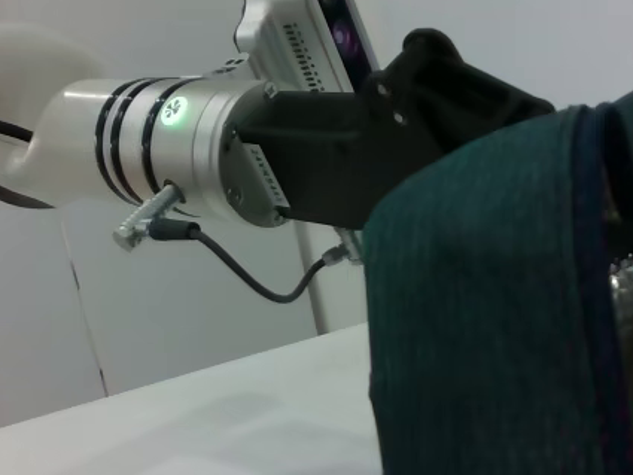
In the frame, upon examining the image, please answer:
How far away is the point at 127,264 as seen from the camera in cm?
139.1

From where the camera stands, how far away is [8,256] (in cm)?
135.3

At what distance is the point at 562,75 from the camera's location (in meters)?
0.764

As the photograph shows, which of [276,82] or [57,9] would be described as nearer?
[276,82]

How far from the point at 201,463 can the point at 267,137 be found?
26.1 cm

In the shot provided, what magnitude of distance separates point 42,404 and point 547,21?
0.989 metres

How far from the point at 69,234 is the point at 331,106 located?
1.123 meters

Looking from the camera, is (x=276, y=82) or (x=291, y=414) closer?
(x=276, y=82)

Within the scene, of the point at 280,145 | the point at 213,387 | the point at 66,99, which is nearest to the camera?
the point at 280,145

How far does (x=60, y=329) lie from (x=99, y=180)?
1.059 m

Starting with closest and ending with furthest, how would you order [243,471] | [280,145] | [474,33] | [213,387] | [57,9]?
[280,145]
[243,471]
[213,387]
[474,33]
[57,9]

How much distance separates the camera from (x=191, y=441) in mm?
559

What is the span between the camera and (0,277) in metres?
1.356

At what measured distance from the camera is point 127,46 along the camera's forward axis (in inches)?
51.77

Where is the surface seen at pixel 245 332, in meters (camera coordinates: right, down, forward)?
(-0.116, 0.155, 1.451)

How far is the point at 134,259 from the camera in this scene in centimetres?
139.2

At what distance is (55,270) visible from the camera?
1371mm

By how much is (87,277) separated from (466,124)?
1.186 metres

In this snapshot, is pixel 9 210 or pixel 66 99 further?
pixel 9 210

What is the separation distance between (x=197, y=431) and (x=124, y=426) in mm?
63

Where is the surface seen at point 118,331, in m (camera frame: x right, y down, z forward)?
(-0.312, 0.148, 1.406)

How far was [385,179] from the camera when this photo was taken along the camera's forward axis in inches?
11.73

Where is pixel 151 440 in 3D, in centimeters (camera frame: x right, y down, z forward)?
(-10.7, 13.1, 57.4)
